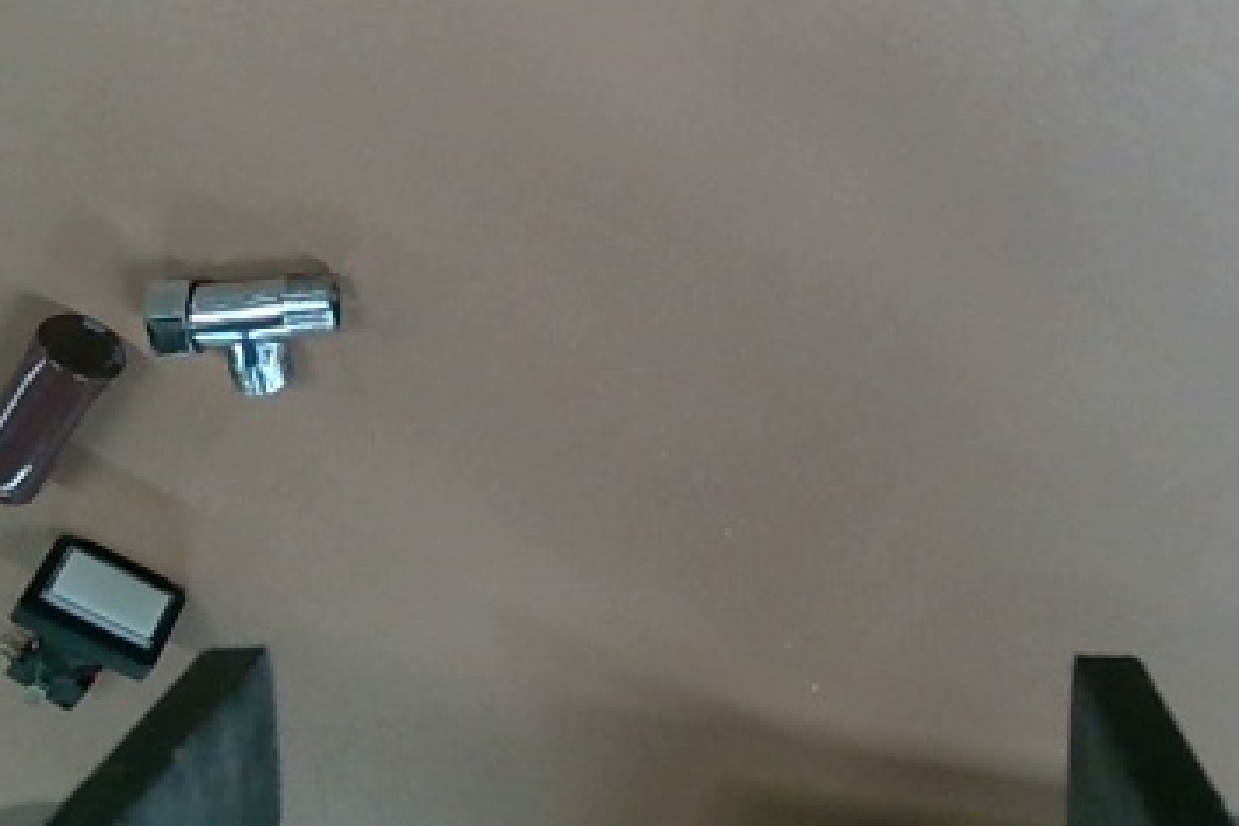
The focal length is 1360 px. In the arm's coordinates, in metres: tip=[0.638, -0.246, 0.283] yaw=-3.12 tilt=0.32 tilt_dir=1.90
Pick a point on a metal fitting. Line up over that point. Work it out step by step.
Metal fitting: pixel (243, 316)
Going straight down, the gripper lands at: (631, 68)
Error right in the picture ≈ -0.129 m
Error up in the picture ≈ -0.073 m
Picture right, in the arm's axes = (cos(yaw), sin(yaw)) = (cos(-3.12), sin(-3.12)) = (-1.000, -0.022)
Picture up, in the arm's axes = (-sin(yaw), cos(yaw)) = (0.022, -1.000)
Move = error right * picture right + error up * picture up = -0.129 * (-1.000, -0.022) + (-0.073) * (0.022, -1.000) = (0.127, 0.076) m
New position = tip + move = (0.638, -0.246) + (0.127, 0.076) = (0.765, -0.170) m
Length of the move = sqrt(0.127^2 + 0.076^2) = 0.148 m
Lined up before moving (within 0.02 m)? 0.148 >= 0.02, so no
